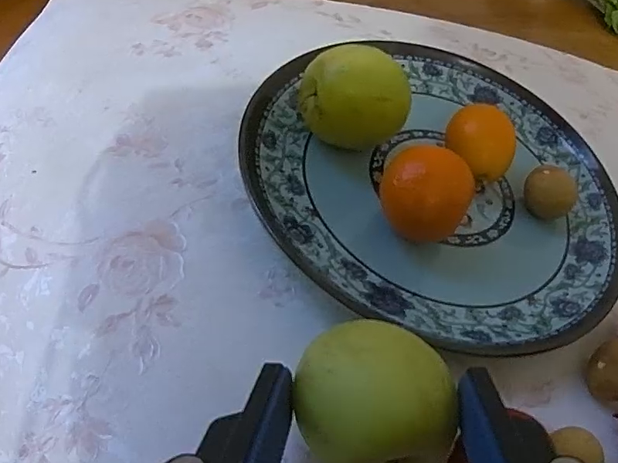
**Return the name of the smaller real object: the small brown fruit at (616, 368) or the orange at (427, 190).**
the small brown fruit

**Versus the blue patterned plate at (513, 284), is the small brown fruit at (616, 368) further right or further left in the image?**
right

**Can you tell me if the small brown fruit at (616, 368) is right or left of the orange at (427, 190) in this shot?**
right

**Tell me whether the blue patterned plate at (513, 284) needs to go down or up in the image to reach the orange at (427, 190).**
up

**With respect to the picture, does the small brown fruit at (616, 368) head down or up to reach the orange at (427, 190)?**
up

